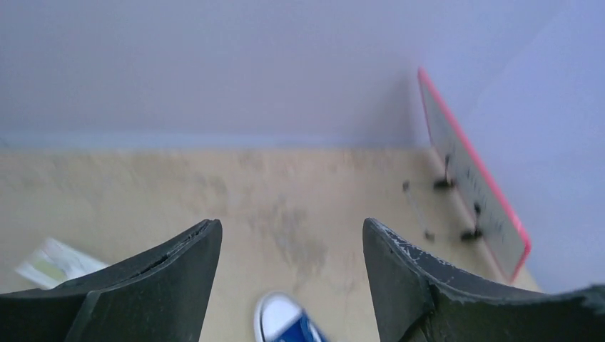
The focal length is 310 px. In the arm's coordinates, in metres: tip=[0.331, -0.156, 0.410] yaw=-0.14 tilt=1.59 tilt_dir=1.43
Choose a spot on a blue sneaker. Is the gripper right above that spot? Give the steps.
Blue sneaker: pixel (284, 324)
Spot straight below the gripper: below the picture
Error right in the picture ~ 0.073 m
Error up in the picture ~ 0.066 m
Picture right, in the arm's axes = (cos(yaw), sin(yaw)) = (cos(-0.14), sin(-0.14)) = (0.990, -0.140)
Picture up, in the arm's axes = (-sin(yaw), cos(yaw)) = (0.140, 0.990)
Move = error right * picture right + error up * picture up = 0.073 * (0.990, -0.140) + 0.066 * (0.140, 0.990) = (0.082, 0.055) m
New position = tip + move = (0.331, -0.156) + (0.082, 0.055) = (0.413, -0.101) m
Distance to move = sqrt(0.082**2 + 0.055**2) = 0.099 m
Lined up (within 0.02 m)? 0.099 >= 0.02, so no
